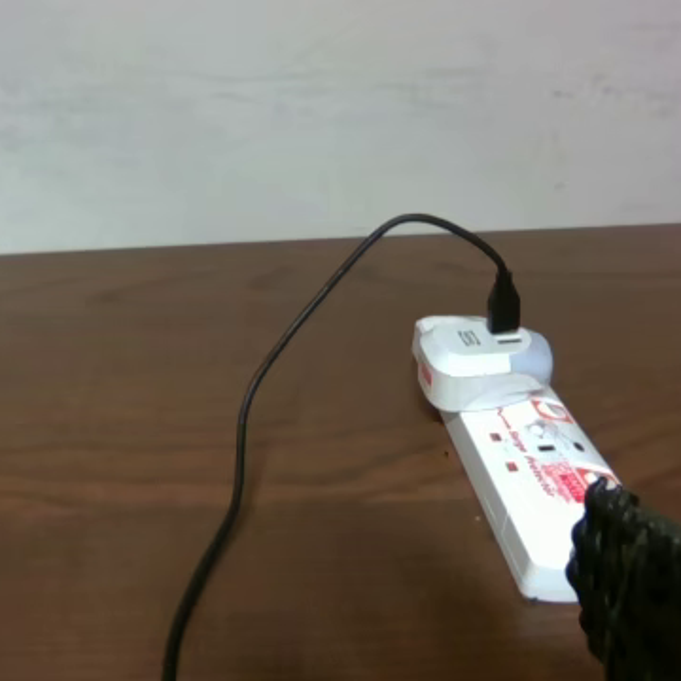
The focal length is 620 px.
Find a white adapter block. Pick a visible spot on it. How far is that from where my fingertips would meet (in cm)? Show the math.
Where the fingertips would meet: at (259, 563), depth ≈ 9.5 cm
White adapter block: at (534, 462), depth ≈ 29.7 cm
Ahead = object depth - fingertip depth = 29.7 - 9.5 = 20.2 cm
Right of the fingertips ≈ 13.3 cm
Down from the fingertips ≈ 2.6 cm
Distance = √(ahead² + right² + down²) = √(20.2² + 13.3² + 2.6²) = 24.3 cm
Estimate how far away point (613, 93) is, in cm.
54.9
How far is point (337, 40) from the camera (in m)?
0.52
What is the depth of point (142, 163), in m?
0.57
